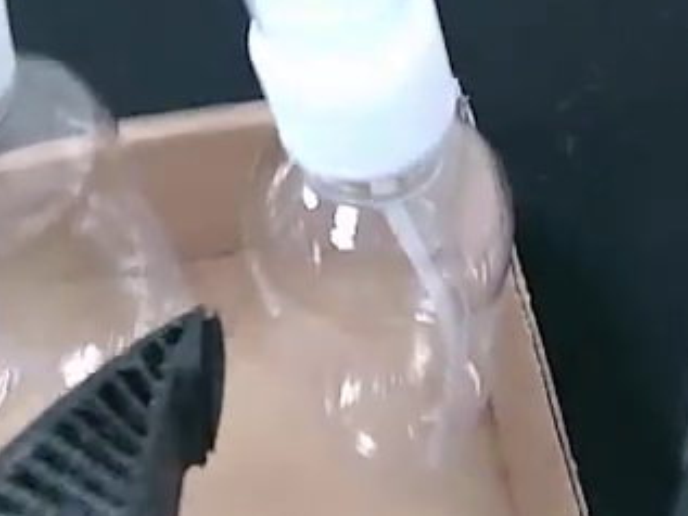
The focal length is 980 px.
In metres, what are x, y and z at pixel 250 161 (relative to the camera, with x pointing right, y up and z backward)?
(-0.020, 0.020, -0.205)

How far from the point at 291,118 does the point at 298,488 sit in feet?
0.37

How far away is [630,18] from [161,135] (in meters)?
0.14

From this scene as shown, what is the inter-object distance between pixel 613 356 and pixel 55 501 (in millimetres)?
154

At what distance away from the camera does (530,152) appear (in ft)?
0.81

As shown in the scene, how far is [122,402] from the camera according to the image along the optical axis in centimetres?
11.1

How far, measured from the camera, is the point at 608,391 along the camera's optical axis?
0.22 m

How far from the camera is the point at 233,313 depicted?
23.0 centimetres

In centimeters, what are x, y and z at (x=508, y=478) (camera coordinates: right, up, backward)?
(3.4, -4.6, -21.1)

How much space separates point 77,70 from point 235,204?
0.08 meters

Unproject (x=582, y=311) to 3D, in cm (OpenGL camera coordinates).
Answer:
(5.5, -1.2, -22.8)

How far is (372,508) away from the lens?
21.1 cm

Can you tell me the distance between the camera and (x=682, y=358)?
0.22 metres

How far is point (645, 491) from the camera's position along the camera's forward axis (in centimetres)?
21.0

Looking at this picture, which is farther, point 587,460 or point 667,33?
point 667,33

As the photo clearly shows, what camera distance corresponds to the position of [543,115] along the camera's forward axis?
0.826 feet

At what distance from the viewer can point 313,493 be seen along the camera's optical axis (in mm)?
214

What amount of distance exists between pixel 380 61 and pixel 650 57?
162 millimetres

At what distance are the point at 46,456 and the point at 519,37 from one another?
0.644ft
